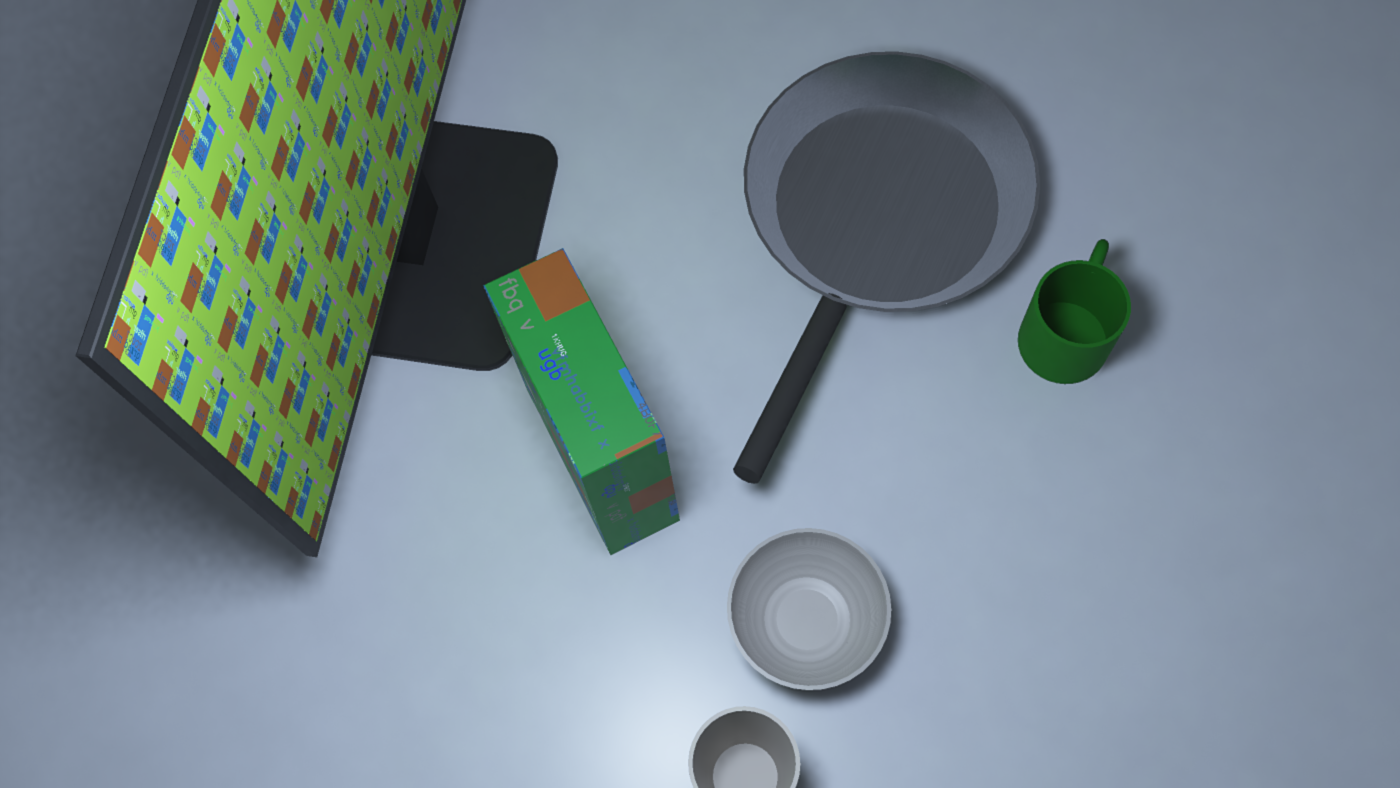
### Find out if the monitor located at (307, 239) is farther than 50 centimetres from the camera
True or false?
True

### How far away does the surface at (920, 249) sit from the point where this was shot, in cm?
~121.0 centimetres

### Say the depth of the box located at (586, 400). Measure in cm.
~96.3 centimetres

